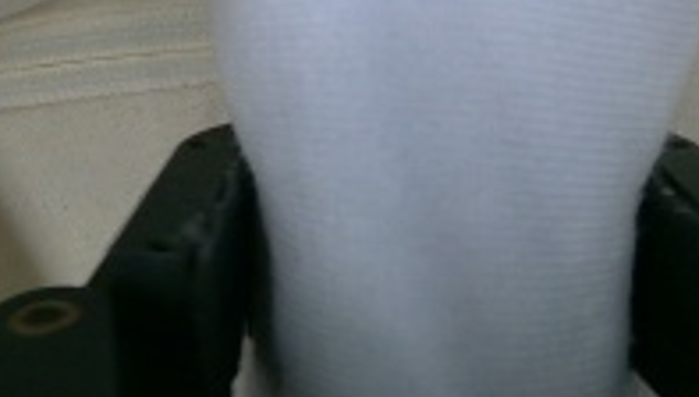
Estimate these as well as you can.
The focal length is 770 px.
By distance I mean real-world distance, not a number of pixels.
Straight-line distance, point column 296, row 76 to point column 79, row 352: 3 cm.
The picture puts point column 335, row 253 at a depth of 8 cm.
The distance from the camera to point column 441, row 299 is 8 cm.
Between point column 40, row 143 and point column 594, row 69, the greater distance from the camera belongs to point column 40, row 143.
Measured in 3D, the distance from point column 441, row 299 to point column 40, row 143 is 10 cm.
